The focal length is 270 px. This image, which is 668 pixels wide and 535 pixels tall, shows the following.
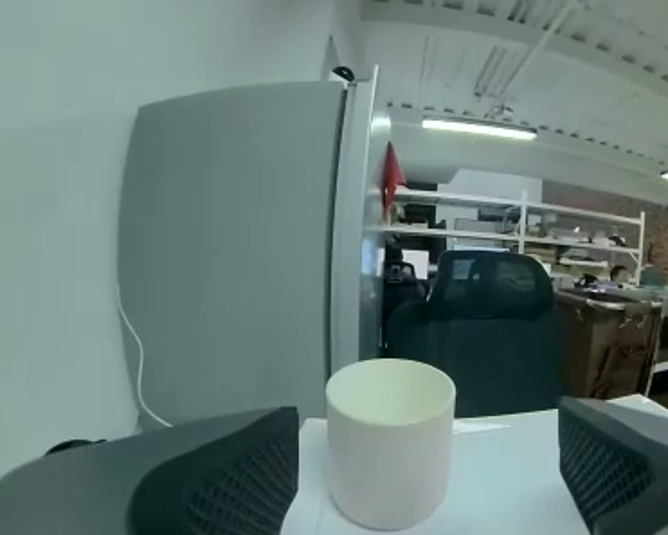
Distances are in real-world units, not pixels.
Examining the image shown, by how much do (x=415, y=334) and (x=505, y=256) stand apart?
313mm

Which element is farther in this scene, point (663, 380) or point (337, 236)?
point (663, 380)

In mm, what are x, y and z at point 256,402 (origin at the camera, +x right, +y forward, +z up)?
(-161, 516, -255)

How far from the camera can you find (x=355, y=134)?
1.424 ft

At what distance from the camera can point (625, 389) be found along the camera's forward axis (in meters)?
0.585

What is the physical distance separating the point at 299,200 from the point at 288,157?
7.9 centimetres

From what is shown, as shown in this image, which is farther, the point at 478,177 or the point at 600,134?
the point at 478,177

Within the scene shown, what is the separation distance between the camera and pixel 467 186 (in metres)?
4.383

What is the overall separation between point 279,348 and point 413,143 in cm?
356.6

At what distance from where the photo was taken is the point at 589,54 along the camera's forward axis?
1098 mm

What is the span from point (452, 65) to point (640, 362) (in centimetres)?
266.3

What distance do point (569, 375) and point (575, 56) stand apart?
7.145 ft

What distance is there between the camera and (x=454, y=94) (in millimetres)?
2422

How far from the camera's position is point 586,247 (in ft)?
7.949

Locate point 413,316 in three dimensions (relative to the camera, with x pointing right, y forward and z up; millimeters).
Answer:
(182, 619, -116)

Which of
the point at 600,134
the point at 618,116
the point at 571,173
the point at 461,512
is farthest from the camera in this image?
the point at 571,173

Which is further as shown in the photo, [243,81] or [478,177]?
[478,177]

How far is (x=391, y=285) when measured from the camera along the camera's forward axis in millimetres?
1903

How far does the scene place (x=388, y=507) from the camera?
135mm

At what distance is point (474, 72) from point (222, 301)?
2.758m

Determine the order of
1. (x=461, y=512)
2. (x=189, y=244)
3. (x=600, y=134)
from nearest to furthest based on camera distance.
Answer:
1. (x=461, y=512)
2. (x=189, y=244)
3. (x=600, y=134)

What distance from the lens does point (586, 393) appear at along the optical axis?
0.644 metres

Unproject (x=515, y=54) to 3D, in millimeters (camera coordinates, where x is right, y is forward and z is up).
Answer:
(1321, 1560, 1817)
